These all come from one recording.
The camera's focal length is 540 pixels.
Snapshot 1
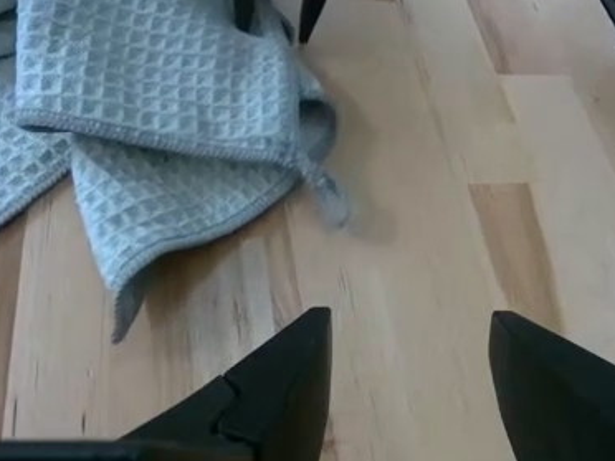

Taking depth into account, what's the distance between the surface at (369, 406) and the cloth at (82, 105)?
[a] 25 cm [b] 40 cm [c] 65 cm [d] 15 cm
[d] 15 cm
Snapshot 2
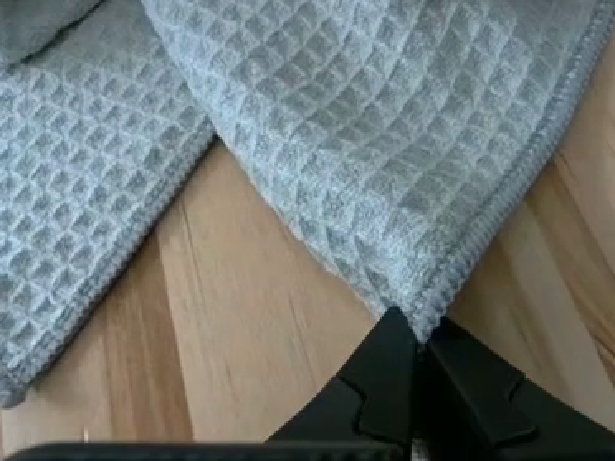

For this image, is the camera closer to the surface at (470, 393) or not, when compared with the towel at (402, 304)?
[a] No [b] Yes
[b] Yes
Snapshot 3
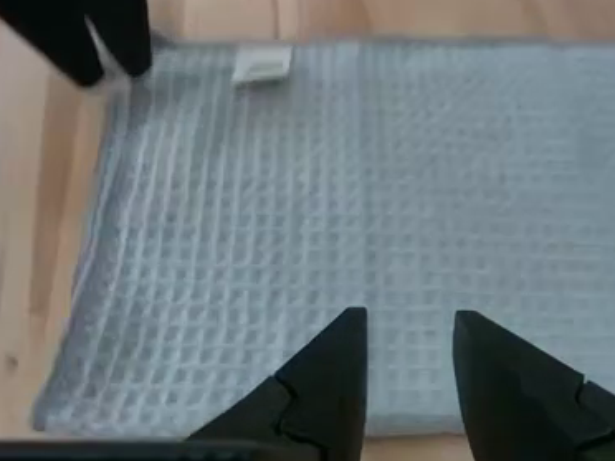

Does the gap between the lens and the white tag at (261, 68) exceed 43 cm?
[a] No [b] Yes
[a] No
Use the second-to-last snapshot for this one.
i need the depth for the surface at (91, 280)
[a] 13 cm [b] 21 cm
[a] 13 cm
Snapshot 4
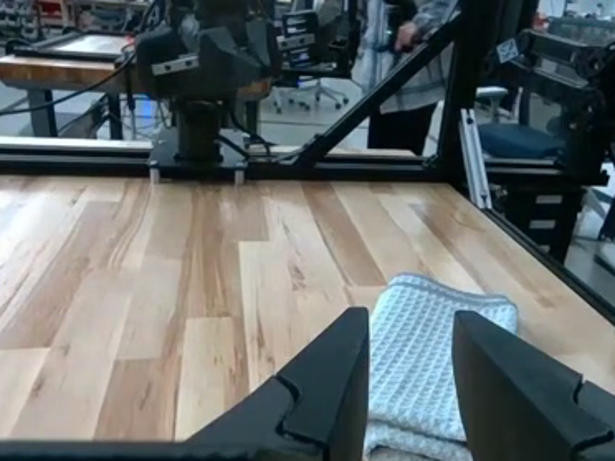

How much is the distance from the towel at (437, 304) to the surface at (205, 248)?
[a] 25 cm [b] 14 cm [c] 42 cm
[a] 25 cm
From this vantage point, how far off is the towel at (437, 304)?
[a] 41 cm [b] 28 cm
[a] 41 cm
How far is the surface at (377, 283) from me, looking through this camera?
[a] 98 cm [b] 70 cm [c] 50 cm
[c] 50 cm
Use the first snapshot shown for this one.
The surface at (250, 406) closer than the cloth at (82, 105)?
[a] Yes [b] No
[a] Yes
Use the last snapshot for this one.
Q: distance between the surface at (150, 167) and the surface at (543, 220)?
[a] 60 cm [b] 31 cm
[a] 60 cm
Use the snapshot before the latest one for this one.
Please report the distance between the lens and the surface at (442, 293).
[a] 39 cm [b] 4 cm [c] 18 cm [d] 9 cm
[c] 18 cm
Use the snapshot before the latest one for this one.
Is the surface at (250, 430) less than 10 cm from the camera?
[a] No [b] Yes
[b] Yes
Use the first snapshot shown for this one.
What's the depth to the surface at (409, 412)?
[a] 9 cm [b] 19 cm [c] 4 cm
[b] 19 cm
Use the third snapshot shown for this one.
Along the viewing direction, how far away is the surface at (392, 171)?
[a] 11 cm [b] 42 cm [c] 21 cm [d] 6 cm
[c] 21 cm
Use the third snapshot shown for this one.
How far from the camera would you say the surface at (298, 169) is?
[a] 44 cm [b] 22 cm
[b] 22 cm
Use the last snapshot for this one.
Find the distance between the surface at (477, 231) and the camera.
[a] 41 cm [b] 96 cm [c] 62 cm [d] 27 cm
[c] 62 cm
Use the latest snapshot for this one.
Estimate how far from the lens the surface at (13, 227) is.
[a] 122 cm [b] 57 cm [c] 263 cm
[b] 57 cm
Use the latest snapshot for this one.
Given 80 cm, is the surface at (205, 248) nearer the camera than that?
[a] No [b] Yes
[b] Yes
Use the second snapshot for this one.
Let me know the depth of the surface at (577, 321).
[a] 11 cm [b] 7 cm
[a] 11 cm
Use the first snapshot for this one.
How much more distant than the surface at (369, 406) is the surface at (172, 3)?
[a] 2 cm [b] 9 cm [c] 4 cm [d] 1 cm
[c] 4 cm
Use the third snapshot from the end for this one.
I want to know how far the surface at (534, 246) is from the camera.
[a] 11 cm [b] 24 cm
[a] 11 cm
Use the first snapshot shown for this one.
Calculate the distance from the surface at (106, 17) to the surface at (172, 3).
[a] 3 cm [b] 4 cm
[a] 3 cm
